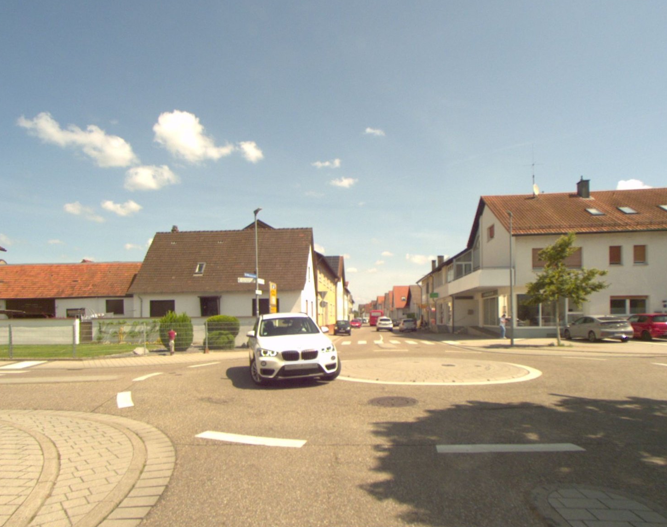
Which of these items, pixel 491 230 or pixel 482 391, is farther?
pixel 491 230

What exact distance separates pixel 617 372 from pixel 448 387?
6209mm

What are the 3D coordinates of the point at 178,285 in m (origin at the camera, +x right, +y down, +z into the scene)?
(-10.59, 1.56, 27.94)

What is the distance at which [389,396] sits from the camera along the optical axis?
8141mm

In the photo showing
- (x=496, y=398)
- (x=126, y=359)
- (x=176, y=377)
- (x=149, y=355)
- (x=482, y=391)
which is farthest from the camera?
(x=149, y=355)

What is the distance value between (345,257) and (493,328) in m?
36.2

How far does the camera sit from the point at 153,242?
103ft

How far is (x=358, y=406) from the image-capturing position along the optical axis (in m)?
7.34

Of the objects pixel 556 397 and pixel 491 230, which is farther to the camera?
pixel 491 230

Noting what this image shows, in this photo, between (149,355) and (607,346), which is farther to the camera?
(607,346)

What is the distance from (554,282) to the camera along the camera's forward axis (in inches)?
757

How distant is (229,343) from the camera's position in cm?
1886

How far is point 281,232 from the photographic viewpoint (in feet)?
102

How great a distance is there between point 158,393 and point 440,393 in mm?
6114

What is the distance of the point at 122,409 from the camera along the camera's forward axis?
7434 millimetres

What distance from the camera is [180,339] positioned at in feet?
57.4

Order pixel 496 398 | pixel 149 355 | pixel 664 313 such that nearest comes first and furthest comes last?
pixel 496 398
pixel 149 355
pixel 664 313

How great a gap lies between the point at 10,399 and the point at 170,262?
21.9 meters

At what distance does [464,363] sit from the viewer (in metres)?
13.8

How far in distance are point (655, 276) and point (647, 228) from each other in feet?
9.84

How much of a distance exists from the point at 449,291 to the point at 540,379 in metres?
28.3

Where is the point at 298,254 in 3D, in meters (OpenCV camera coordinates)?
(-2.51, -0.54, 29.29)

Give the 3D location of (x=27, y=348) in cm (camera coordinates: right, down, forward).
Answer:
(-1568, 432, 2041)
